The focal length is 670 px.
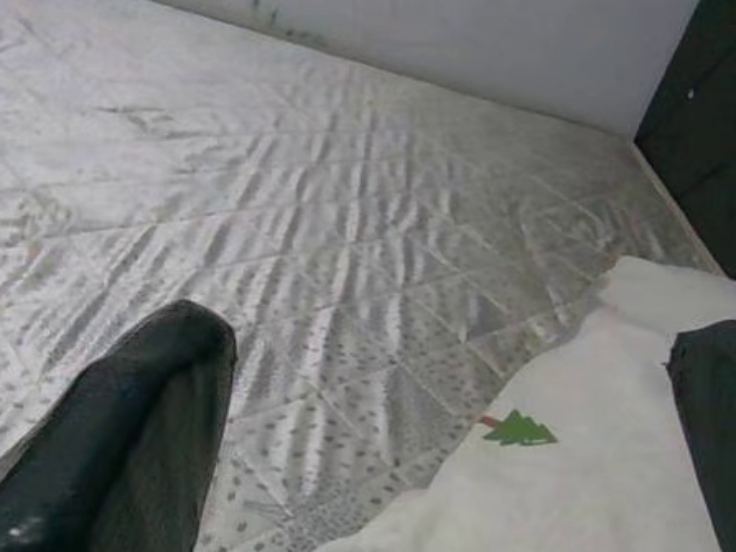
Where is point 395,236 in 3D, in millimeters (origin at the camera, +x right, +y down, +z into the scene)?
(35, -49, 851)

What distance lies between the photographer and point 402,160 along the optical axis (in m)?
1.051

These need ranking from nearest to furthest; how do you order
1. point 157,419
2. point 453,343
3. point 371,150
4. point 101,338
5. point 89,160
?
1. point 157,419
2. point 101,338
3. point 453,343
4. point 89,160
5. point 371,150

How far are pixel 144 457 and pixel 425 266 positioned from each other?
29.45 inches

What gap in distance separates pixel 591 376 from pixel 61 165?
0.637 m

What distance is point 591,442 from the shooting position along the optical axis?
1.354ft

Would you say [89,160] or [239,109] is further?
[239,109]

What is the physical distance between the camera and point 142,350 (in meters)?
0.078

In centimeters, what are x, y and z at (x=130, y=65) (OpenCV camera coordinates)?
(-37.2, -33.0, 109.1)

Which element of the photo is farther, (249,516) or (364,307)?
(364,307)

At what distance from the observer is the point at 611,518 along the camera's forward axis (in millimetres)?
363

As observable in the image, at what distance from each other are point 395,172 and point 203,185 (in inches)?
11.75

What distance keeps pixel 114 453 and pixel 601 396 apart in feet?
1.427

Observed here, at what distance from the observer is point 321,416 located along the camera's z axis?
0.564 m

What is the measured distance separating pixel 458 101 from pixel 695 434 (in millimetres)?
1323

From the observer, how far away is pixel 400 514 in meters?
0.392

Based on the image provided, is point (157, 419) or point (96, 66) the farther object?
point (96, 66)

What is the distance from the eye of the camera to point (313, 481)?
0.505m

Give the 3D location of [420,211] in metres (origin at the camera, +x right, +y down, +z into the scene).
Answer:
(0.072, -0.087, 0.924)

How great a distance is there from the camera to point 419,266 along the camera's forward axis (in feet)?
2.640

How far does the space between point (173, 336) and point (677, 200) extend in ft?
4.109

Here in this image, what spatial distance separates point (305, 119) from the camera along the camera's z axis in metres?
1.084

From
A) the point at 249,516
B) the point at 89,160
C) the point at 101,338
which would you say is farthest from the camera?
the point at 89,160
